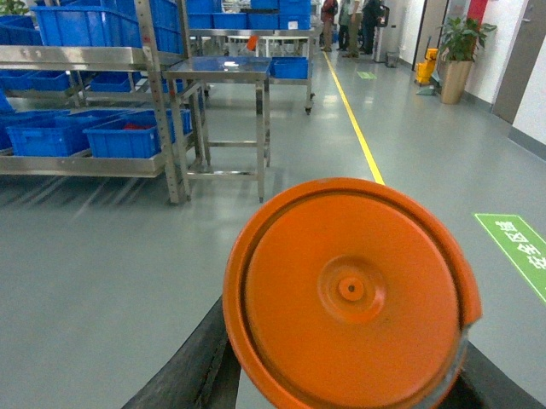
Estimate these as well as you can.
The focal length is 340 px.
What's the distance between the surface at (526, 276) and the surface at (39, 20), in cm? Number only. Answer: 249.1
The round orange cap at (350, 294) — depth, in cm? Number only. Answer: 6.7
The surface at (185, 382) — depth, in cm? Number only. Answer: 6.1
